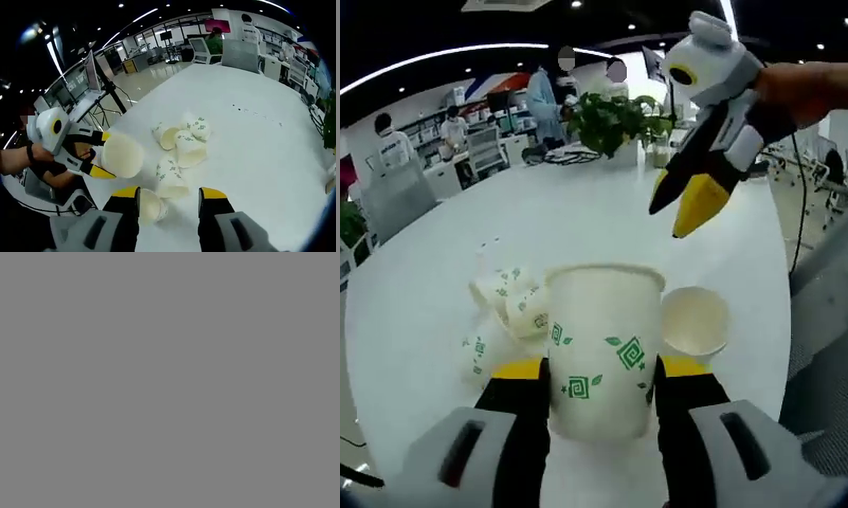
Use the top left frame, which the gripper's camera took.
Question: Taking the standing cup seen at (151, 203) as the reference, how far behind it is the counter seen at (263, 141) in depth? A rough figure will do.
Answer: Depth difference is 9 cm.

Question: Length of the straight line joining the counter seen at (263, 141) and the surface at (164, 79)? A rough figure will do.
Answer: About 287 cm.

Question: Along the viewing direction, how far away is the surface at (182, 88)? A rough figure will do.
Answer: The camera is 58 cm from the surface at (182, 88).

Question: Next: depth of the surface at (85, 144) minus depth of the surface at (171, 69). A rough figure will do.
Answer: Looks like -292 cm.

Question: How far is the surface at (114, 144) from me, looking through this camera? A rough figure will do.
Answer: I'd say 16 cm.

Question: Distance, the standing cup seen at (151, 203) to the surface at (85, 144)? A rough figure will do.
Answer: Straight line: 19 cm.

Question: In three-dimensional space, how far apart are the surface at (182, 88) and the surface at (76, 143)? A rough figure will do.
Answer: My estimate is 57 cm.

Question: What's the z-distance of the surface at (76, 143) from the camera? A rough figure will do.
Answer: Depth: 18 cm.

